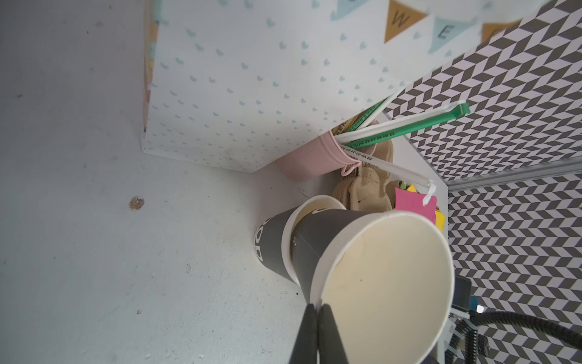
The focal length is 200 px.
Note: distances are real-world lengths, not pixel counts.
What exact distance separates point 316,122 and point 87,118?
0.685ft

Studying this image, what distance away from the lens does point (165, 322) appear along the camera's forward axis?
0.648 feet

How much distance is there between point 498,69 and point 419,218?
50.5 centimetres

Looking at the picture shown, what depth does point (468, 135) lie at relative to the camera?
580 millimetres

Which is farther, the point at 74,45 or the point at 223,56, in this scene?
the point at 74,45

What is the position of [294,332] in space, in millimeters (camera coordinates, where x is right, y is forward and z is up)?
(-27, 286, -177)

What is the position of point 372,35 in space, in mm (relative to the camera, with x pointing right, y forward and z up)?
(26, 88, 66)

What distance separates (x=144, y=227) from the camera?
197mm

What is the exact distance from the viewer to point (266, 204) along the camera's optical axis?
284 mm

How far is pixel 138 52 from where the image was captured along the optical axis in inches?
8.31

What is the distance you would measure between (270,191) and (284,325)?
17.3 centimetres

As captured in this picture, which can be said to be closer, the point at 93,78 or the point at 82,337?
the point at 82,337

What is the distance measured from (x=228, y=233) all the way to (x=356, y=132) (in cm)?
20.2

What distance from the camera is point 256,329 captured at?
9.99 inches

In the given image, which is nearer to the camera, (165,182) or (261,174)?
(165,182)

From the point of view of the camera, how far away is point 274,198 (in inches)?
11.56

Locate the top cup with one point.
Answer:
(387, 284)

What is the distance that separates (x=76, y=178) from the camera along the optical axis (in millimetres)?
173
